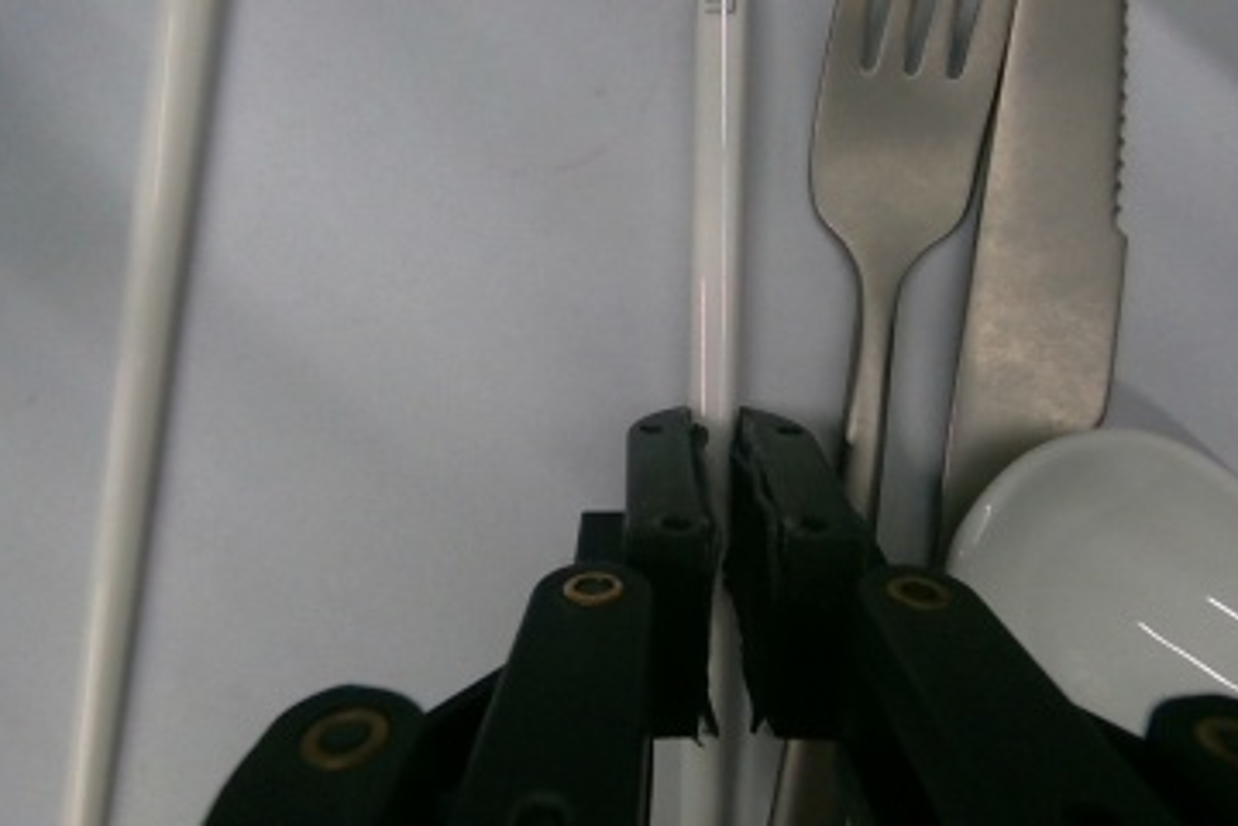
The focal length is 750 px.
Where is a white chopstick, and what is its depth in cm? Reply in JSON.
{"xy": [183, 63], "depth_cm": 11.7}
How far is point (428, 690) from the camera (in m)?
0.115
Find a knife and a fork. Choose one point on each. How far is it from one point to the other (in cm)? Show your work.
Knife: pixel (1040, 339), depth: about 10.3 cm
Fork: pixel (906, 101), depth: about 10.3 cm
Gap in the image plane: about 3.8 cm
Depth gap = 10.3 - 10.3 = 0.0 cm
Total distance = sqrt(gap in the image plane^2 + depth gap^2) = sqrt(3.8^2 + 0.0^2) = 3.8 cm
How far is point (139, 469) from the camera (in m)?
0.119
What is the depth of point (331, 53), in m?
0.114
